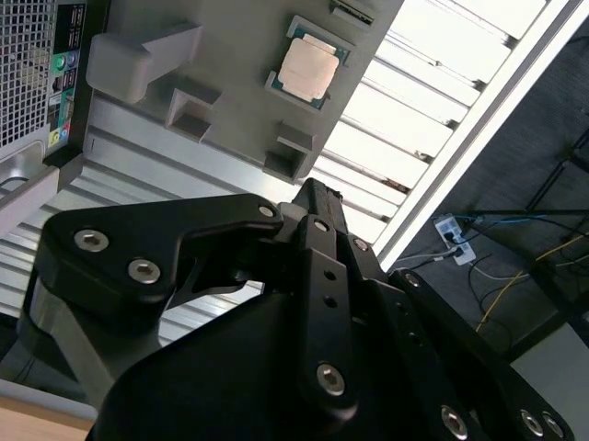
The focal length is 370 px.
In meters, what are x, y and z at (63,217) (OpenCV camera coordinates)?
(-0.047, 0.000, 0.074)

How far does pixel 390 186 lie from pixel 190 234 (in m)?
0.328

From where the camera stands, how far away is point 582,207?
4.209 feet

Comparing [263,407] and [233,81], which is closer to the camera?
[263,407]

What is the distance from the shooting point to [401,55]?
317mm

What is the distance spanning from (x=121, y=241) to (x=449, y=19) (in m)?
0.329

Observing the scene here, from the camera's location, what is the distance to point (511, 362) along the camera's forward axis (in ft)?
5.659

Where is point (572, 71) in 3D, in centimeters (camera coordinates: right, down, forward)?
(82.9, -43.8, 106.8)

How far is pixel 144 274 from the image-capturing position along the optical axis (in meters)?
0.071

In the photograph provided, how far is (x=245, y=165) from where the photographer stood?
379mm

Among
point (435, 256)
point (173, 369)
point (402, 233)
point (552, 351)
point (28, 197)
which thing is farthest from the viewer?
point (552, 351)

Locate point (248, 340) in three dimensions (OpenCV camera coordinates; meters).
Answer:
(-0.009, 0.024, 0.073)

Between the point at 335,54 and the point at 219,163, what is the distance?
157 mm

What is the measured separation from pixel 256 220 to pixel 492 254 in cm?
154.2

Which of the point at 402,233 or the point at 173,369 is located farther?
the point at 402,233

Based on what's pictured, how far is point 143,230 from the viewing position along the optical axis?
0.082 metres

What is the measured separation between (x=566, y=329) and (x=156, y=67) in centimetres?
191.9

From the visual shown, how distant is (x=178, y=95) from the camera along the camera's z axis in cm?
30.0

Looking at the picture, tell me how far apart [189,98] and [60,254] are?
26.1 cm

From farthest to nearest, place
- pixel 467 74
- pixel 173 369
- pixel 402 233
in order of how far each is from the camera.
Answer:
pixel 402 233, pixel 467 74, pixel 173 369

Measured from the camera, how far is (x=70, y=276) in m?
0.067

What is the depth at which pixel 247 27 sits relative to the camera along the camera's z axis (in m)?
0.304

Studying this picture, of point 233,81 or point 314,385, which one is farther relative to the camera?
point 233,81
